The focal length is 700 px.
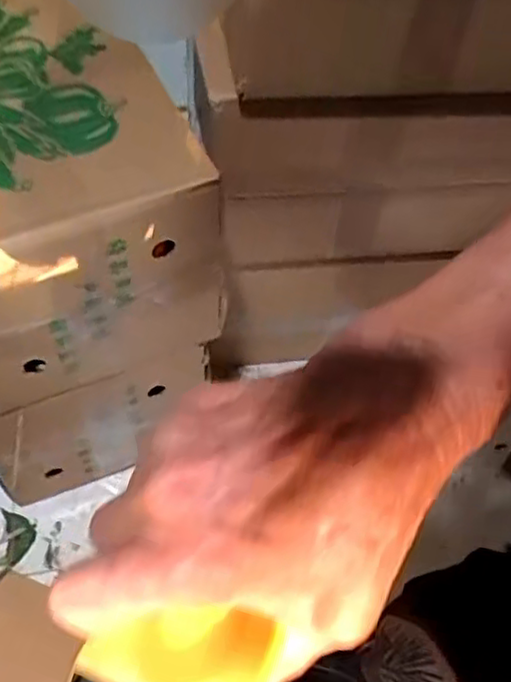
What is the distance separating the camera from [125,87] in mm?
552

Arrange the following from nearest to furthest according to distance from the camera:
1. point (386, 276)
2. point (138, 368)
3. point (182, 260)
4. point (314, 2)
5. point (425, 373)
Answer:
point (425, 373)
point (314, 2)
point (182, 260)
point (138, 368)
point (386, 276)

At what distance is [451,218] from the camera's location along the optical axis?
0.699 metres

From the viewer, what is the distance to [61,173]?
0.497 metres

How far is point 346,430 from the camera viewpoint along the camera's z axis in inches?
8.36

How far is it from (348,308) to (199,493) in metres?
0.618

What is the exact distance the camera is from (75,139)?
1.655 feet

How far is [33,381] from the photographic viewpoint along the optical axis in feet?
1.865

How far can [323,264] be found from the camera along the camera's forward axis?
72.6 cm

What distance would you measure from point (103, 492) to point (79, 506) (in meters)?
0.030

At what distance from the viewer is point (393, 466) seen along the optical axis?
0.209 m

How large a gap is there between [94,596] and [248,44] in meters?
0.432

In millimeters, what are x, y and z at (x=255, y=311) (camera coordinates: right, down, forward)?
(0, -30, 785)

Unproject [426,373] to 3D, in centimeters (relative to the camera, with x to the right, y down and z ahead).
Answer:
(5.4, 1.1, 22.1)

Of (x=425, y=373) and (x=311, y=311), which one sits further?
(x=311, y=311)

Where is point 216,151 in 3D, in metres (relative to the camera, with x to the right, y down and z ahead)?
(-0.032, -0.154, 0.597)

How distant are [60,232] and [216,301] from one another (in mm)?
173

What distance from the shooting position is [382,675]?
27.6 centimetres

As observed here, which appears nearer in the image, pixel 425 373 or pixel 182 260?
pixel 425 373

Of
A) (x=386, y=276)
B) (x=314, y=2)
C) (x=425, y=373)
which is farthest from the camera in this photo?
(x=386, y=276)

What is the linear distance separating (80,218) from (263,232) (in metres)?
0.245

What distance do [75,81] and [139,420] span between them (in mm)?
304
